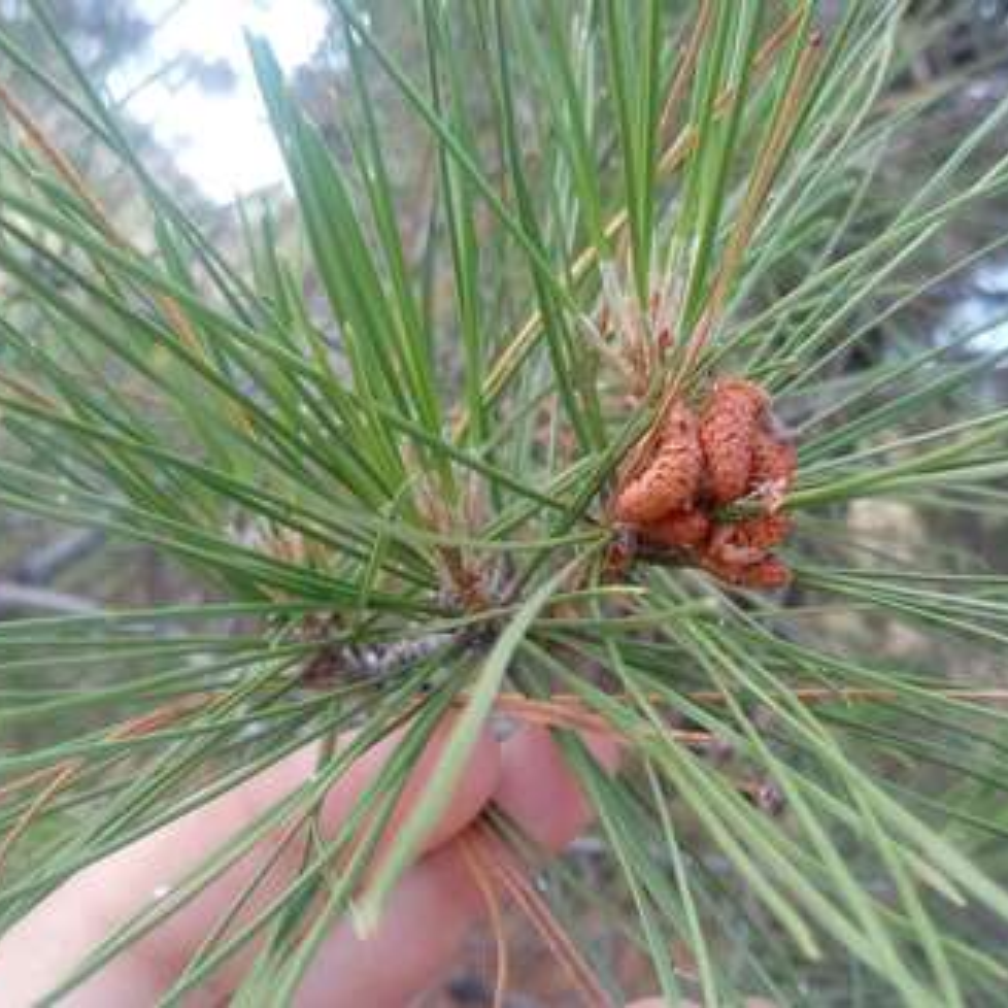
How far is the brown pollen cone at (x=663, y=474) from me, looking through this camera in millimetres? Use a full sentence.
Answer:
The brown pollen cone at (x=663, y=474) lies at roughly 257 millimetres from the camera.
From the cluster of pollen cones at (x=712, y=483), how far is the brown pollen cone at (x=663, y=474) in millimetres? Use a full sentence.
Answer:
The distance from the cluster of pollen cones at (x=712, y=483) to the brown pollen cone at (x=663, y=474) is 7 millimetres.
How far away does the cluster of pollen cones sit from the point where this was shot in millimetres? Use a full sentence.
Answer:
In this image, the depth of the cluster of pollen cones is roughly 258 millimetres.
